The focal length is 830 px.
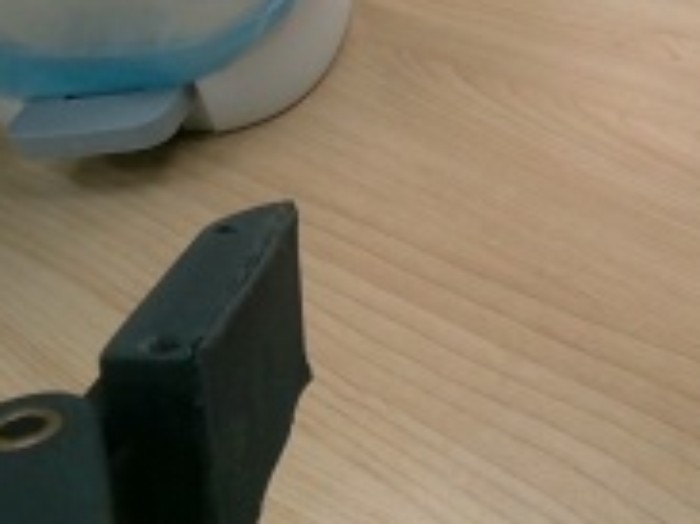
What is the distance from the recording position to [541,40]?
37.4 cm

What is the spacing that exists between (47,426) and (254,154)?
283mm

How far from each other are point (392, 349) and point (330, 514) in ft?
0.182

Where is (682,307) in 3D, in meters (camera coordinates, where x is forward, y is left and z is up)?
(0.244, -0.102, -0.014)

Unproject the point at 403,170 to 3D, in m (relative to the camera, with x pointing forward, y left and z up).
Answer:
(0.322, -0.022, 0.036)

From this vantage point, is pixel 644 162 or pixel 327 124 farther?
pixel 327 124

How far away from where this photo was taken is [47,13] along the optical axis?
312 mm

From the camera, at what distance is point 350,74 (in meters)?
0.383

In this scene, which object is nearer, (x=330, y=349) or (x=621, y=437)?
(x=621, y=437)

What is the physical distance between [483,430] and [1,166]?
0.256m

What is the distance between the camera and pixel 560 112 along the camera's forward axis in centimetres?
33.0

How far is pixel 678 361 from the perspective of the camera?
0.755 ft

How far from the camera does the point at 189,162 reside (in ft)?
1.164

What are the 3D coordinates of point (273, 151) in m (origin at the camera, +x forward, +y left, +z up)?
(0.349, 0.030, 0.046)

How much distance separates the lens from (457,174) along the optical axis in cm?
31.4

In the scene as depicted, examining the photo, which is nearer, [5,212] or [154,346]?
[154,346]

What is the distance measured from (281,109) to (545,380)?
0.608 ft

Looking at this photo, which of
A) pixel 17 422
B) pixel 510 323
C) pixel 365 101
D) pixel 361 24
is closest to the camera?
pixel 17 422

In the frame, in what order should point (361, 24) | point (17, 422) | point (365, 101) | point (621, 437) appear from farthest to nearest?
point (361, 24) → point (365, 101) → point (621, 437) → point (17, 422)

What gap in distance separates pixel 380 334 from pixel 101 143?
0.141 m

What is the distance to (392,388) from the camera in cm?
24.7

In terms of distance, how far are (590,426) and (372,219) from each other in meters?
0.116

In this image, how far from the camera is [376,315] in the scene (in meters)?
0.269
